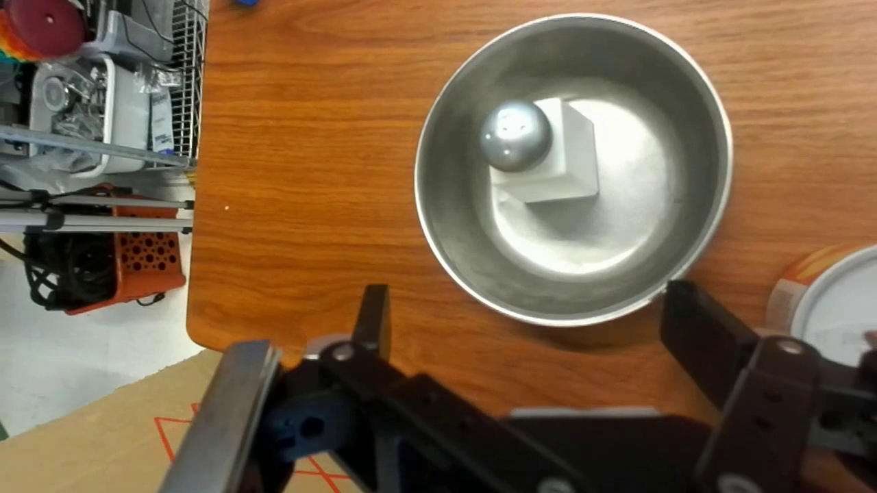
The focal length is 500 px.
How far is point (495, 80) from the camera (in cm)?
22.3
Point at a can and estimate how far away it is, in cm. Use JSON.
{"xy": [823, 296], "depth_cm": 15.8}
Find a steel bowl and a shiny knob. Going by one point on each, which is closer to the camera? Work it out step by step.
Steel bowl: pixel (564, 262), depth ≈ 24.0 cm
Shiny knob: pixel (516, 127), depth ≈ 17.3 cm
Depths: 17.3 < 24.0
Closer: shiny knob
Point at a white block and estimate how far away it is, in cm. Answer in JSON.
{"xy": [562, 179], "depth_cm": 19.1}
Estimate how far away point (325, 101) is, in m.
0.305
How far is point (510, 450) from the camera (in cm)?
7.6
